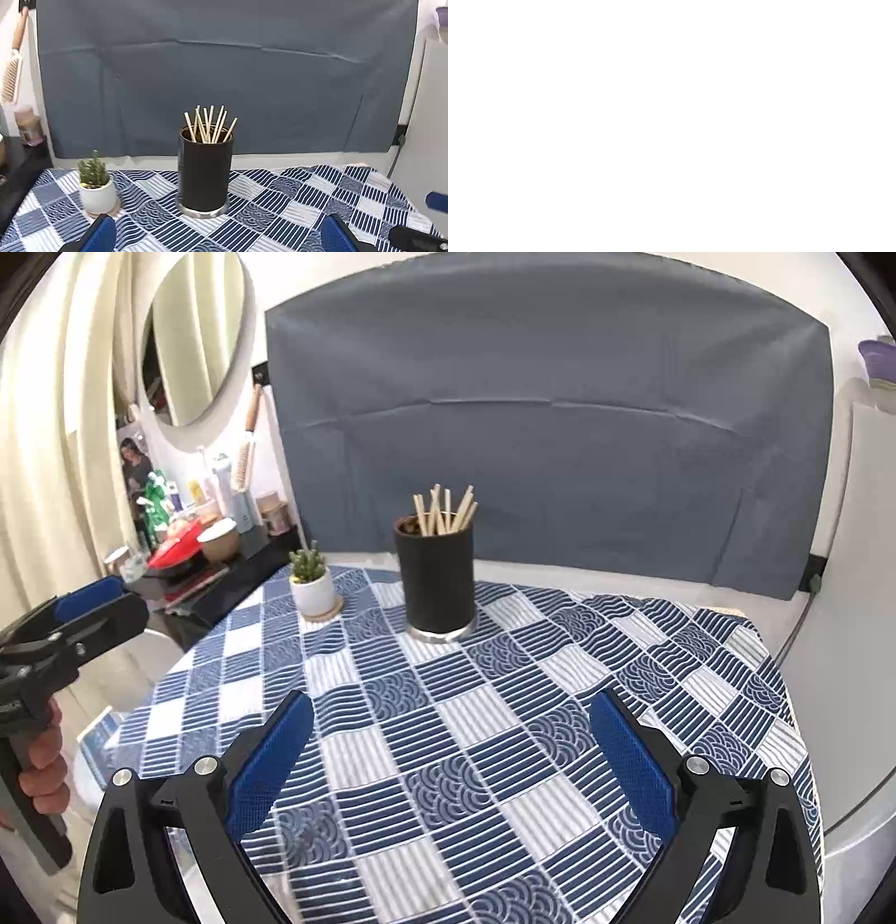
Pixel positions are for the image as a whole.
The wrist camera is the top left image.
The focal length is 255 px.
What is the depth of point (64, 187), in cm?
53.5
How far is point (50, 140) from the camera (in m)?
0.63
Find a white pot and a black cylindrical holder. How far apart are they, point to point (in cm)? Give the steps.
White pot: at (96, 184), depth ~ 45.2 cm
Black cylindrical holder: at (204, 174), depth ~ 46.9 cm
Offset in the image plane ~ 21.3 cm
Depth offset = 46.9 - 45.2 = 1.7 cm
Distance = sqrt(offset in the image plane**2 + depth offset**2) = sqrt(21.3**2 + 1.7**2) = 21.4 cm
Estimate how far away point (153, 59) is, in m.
0.58
